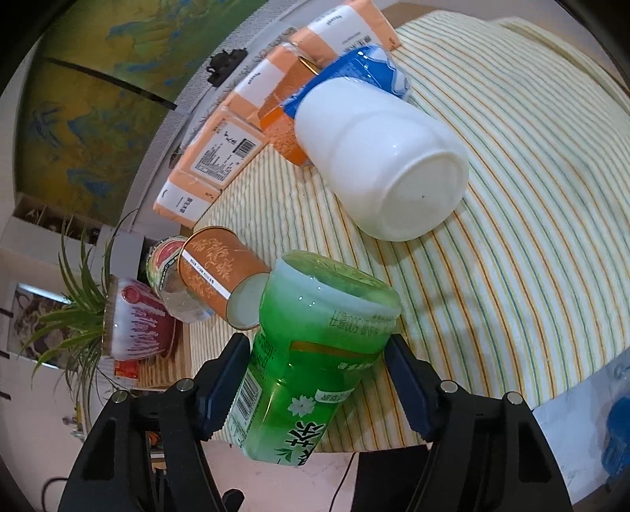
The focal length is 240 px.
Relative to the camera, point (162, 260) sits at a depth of 0.225 metres.
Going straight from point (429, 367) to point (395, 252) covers 0.081 metres.
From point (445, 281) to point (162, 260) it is 0.261 metres.
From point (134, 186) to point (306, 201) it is 2.168 metres.
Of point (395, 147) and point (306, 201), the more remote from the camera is point (306, 201).
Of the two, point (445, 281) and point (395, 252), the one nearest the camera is point (445, 281).
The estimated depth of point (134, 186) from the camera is 1.555 metres.
